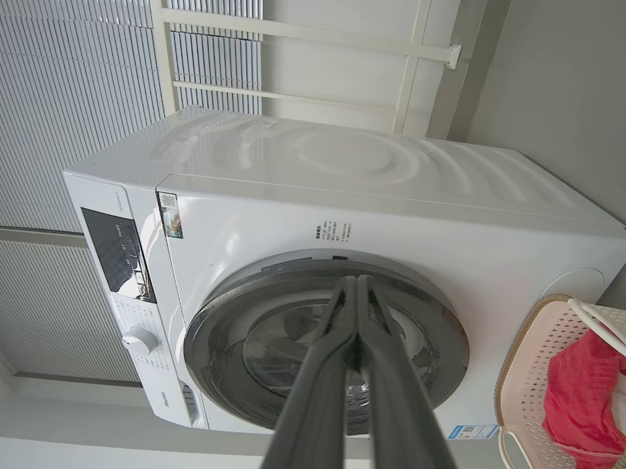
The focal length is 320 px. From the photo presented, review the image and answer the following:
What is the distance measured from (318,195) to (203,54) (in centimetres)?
113.4

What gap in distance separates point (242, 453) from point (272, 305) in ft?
5.81

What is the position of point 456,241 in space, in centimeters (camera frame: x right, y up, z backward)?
(20.0, -1.0, -43.1)

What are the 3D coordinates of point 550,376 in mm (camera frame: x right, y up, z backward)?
(374, -223, -447)

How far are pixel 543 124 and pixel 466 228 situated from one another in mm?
507

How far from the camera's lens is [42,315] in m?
1.95

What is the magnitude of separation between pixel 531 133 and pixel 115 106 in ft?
4.86

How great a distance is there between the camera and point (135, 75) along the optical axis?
1.31 m

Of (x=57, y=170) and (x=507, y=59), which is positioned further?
(x=57, y=170)

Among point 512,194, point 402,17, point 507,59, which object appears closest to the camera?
point 512,194

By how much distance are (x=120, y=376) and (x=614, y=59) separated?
2782 mm

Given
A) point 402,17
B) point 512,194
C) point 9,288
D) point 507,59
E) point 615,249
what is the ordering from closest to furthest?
1. point 615,249
2. point 512,194
3. point 507,59
4. point 402,17
5. point 9,288

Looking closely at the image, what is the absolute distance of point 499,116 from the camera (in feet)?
3.01

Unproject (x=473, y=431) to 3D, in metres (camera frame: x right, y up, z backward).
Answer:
(0.383, -0.476, -0.694)

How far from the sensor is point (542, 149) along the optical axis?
27.58 inches

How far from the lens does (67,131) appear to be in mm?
1440

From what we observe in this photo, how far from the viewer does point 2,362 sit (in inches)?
84.41

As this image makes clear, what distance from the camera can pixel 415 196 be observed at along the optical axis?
18.39 inches

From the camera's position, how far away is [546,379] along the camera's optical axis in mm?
521

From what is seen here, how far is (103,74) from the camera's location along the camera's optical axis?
1.32m

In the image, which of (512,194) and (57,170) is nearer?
(512,194)

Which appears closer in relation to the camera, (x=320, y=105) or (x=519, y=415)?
(x=519, y=415)

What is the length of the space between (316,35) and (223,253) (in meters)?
0.98
